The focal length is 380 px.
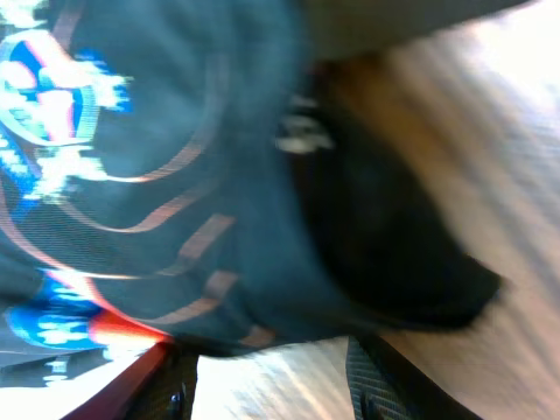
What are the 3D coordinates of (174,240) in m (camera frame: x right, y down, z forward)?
(-0.025, 0.007, 0.089)

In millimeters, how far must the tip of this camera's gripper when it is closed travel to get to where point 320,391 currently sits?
21

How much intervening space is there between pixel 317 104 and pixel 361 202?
0.92 inches

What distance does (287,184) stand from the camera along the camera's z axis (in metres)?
0.08

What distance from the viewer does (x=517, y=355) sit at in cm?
8.7

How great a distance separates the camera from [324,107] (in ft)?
0.27

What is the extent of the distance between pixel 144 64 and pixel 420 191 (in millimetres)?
68

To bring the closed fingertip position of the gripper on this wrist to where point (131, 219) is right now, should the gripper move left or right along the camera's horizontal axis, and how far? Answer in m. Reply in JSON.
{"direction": "left", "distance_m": 0.033}

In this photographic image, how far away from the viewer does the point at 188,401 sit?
0.293 feet

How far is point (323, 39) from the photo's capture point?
3.16 inches

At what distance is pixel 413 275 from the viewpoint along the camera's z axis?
87 mm

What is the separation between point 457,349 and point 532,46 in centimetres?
6.7

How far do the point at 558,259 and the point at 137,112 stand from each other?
0.10 meters

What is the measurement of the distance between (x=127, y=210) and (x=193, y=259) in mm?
19

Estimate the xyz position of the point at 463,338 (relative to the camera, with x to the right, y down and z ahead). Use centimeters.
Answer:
(4.3, 3.0, 9.0)

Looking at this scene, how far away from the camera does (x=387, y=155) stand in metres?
0.08

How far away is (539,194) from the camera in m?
0.08

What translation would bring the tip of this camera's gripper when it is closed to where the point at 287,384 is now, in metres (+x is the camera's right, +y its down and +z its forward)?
(0.004, 0.014, 0.010)

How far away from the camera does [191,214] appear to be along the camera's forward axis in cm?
8.8

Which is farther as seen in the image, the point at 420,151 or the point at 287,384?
the point at 287,384

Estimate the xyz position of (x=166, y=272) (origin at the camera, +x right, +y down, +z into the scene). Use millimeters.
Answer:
(-28, 15, 91)

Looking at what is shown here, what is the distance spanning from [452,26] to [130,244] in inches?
3.34

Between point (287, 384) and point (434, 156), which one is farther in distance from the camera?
point (287, 384)
